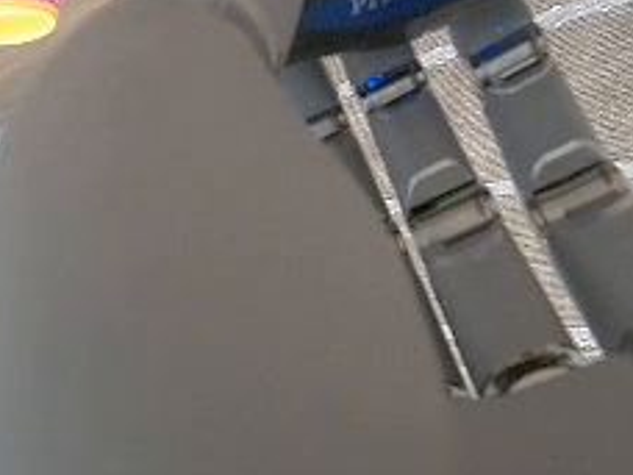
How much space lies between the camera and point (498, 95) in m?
0.125

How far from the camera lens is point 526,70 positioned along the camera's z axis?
124 mm

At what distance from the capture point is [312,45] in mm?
119

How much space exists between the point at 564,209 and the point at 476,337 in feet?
0.092

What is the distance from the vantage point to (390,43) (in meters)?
0.120

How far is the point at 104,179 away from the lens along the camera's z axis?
50mm

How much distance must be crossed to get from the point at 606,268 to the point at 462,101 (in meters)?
0.413

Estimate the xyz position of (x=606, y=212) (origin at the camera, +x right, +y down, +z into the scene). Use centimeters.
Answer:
(5.0, -0.4, 11.5)

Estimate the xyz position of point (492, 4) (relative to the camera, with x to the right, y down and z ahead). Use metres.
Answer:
(0.032, -0.039, 0.119)

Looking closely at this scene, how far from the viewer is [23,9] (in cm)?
31.0

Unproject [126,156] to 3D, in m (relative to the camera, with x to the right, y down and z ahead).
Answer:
(-0.017, -0.006, 0.051)

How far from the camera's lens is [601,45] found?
44.3 centimetres

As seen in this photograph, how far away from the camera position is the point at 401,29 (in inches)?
4.63

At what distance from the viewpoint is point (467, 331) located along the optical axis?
0.354 feet
